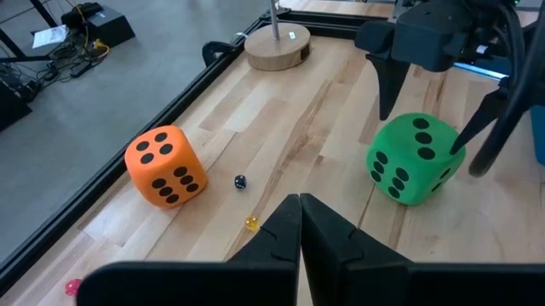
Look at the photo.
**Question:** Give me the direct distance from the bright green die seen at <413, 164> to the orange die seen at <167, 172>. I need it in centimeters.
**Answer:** approximately 27.8 centimeters

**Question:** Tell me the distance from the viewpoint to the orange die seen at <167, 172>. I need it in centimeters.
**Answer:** approximately 33.4 centimeters

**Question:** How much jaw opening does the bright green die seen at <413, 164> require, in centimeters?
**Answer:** approximately 10.2 centimeters

